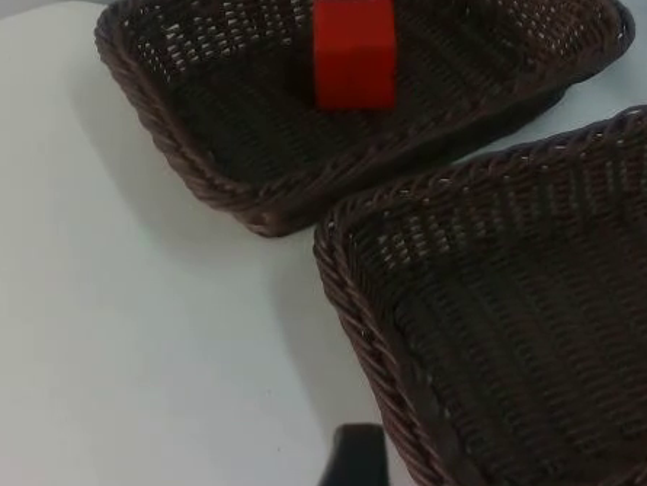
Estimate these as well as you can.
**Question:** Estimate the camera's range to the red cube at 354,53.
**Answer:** 52.5 centimetres

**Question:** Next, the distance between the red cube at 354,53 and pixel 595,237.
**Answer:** 17.6 centimetres

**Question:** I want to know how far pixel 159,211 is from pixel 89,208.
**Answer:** 4.2 centimetres

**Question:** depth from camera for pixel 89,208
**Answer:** 54.2 centimetres

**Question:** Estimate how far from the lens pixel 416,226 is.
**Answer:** 47.9 centimetres

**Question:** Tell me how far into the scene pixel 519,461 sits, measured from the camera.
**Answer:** 42.7 centimetres

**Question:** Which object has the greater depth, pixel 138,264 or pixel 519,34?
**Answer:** Pixel 519,34

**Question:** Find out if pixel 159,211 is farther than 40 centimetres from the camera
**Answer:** Yes

